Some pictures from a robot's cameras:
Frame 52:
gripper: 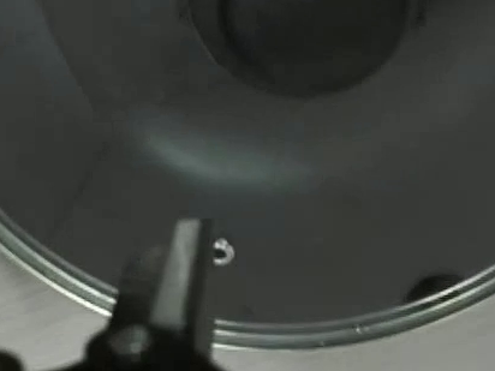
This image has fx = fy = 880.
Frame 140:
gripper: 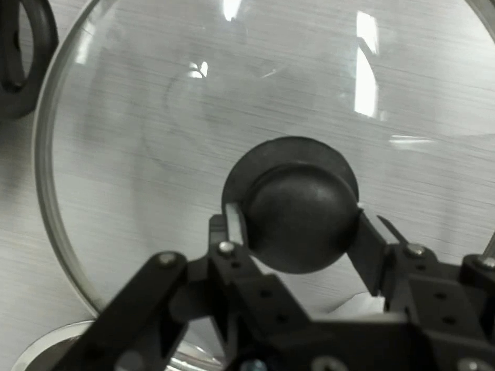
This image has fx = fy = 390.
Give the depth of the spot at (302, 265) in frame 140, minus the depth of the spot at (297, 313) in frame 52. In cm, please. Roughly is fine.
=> -15 cm
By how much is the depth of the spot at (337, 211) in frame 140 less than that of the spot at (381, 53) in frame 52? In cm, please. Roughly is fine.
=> 5 cm
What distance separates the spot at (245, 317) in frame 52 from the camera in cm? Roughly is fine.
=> 30 cm
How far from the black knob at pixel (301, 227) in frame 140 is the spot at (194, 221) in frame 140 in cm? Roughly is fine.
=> 17 cm
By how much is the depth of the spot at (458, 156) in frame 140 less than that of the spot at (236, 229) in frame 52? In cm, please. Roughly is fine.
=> 5 cm
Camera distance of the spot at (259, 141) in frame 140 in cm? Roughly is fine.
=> 28 cm
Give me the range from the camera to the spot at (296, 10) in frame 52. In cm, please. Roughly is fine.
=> 19 cm
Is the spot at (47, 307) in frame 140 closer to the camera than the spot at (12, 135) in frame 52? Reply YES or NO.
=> NO
